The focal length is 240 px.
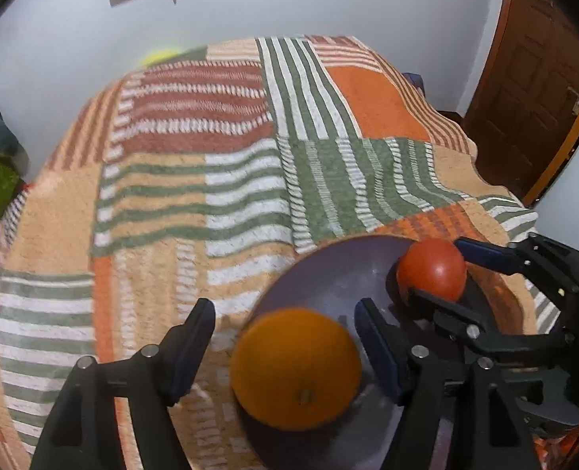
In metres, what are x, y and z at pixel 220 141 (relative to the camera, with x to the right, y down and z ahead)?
(-0.071, -0.099, 0.236)

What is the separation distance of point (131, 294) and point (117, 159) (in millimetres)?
141

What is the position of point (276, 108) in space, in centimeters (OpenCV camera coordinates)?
(-1.4, -14.7, 25.8)

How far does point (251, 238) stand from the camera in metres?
0.183

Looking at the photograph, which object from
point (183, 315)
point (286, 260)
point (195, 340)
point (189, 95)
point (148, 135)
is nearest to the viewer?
point (195, 340)

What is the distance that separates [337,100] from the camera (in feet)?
0.938

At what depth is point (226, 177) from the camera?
219 millimetres

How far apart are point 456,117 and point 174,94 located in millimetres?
2205

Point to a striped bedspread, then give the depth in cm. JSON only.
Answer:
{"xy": [214, 174], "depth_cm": 21.9}

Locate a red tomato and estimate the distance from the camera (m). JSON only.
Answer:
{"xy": [431, 270], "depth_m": 0.126}

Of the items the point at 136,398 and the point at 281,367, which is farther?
the point at 281,367

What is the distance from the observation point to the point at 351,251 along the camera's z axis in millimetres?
165

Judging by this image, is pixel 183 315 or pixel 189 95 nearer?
pixel 183 315

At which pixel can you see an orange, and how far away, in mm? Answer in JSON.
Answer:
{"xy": [296, 367], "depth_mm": 92}

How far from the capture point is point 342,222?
0.215 meters

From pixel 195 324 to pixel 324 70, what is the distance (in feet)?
1.257

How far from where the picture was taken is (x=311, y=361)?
0.093 metres

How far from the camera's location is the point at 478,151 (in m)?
1.459

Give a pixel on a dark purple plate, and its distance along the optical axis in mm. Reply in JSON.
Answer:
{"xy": [337, 277], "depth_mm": 155}

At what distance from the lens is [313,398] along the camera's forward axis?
0.288 ft

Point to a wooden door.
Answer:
[532,82]

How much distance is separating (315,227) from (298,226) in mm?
15
